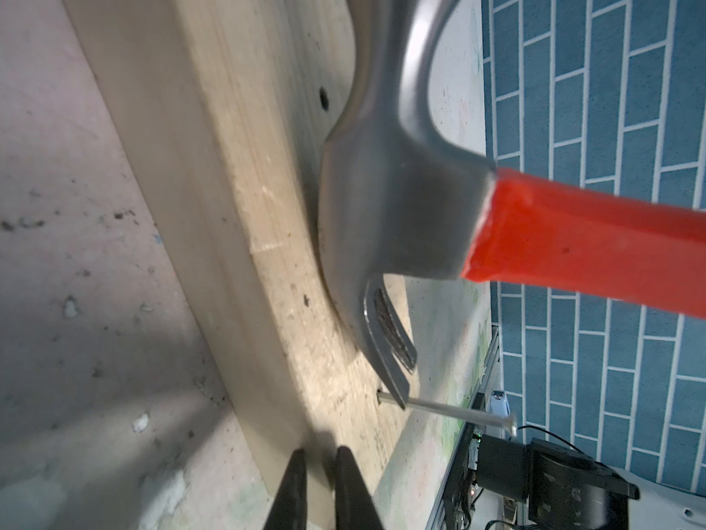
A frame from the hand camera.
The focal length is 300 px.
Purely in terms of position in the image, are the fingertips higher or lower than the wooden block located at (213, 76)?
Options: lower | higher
lower
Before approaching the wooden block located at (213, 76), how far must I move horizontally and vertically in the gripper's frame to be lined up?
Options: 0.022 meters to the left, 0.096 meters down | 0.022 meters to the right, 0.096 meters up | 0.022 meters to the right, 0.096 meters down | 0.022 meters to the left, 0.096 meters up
0.022 meters to the left, 0.096 meters up
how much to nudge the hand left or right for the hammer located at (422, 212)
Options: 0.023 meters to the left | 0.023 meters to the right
0.023 meters to the right
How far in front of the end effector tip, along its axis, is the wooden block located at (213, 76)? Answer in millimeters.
9 millimeters
